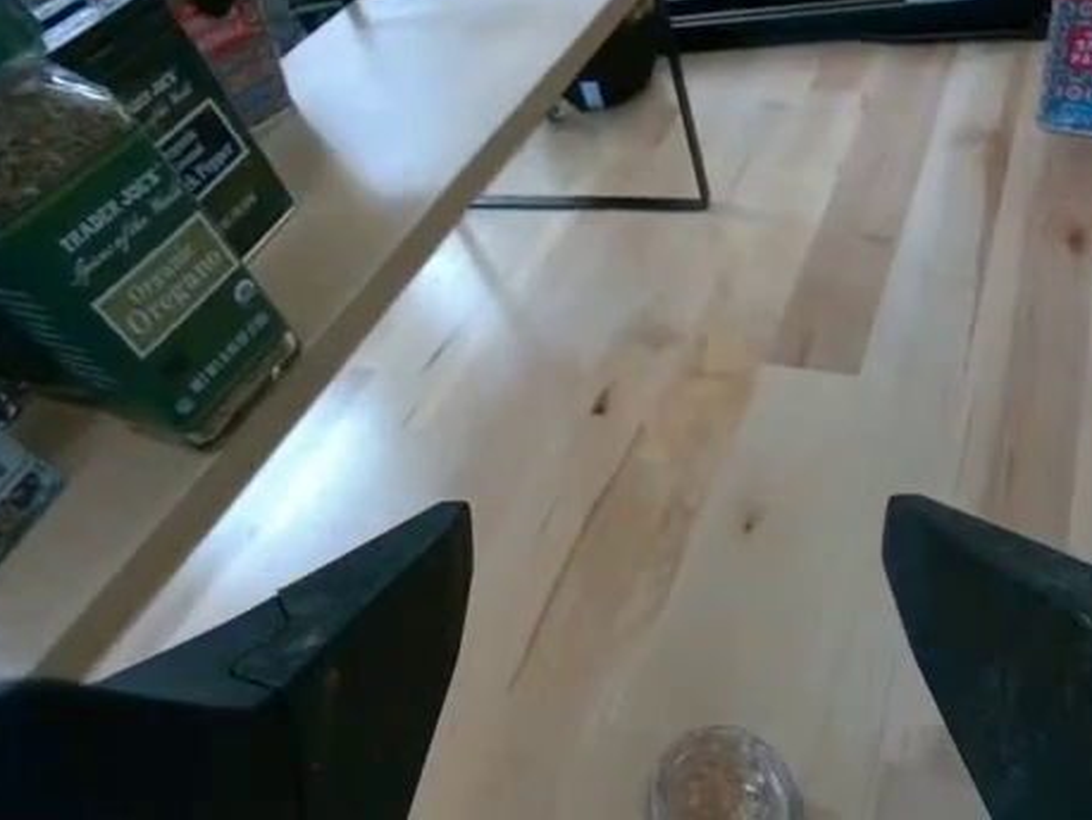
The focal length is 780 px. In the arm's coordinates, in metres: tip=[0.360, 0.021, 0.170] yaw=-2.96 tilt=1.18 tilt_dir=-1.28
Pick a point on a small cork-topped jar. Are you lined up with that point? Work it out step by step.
Small cork-topped jar: at (718, 780)
Spot straight below the gripper: below the image
Offset right in the image: about -0.012 m
Offset up in the image: about 0.009 m
Image right, in the arm's axes = (cos(yaw), sin(yaw)) = (cos(-2.96), sin(-2.96)) = (-0.984, -0.181)
Image up, in the arm's axes = (-sin(yaw), cos(yaw)) = (0.181, -0.984)
Move = offset right * image right + offset up * image up = -0.012 * (-0.984, -0.181) + 0.009 * (0.181, -0.984) = (0.013, -0.007) m
Goal = tip + move = (0.360, 0.021) + (0.013, -0.007) = (0.373, 0.014) m
Length of the move = sqrt(0.013^2 + (-0.007)^2) = 0.015 m
Lined up (within 0.02 m)? 0.015 < 0.02, so yes
